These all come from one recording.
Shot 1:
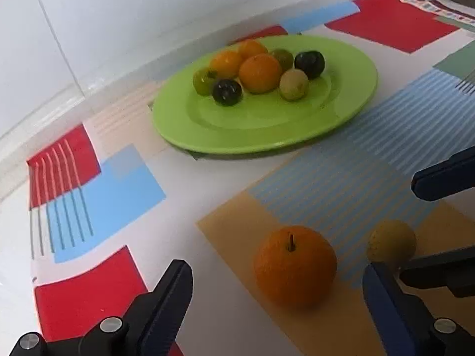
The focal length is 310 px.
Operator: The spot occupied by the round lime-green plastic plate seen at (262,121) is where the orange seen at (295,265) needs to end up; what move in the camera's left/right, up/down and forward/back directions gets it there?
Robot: left by 21 millimeters, up by 90 millimeters, forward by 124 millimeters
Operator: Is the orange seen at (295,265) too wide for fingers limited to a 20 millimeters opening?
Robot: yep
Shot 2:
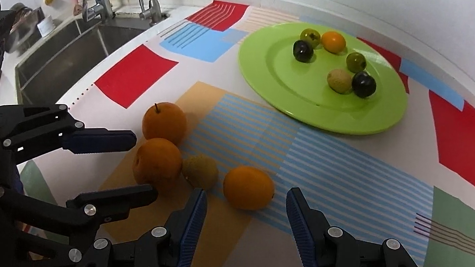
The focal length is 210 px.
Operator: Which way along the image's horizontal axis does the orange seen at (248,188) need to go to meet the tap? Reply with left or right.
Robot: left
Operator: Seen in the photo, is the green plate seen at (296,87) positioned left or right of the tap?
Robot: right
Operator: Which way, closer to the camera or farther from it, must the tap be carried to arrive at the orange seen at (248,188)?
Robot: closer
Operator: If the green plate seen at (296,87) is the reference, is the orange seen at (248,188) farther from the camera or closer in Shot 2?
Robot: closer
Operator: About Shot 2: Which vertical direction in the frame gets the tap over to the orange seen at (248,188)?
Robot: down
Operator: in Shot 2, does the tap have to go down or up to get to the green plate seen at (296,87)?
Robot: down
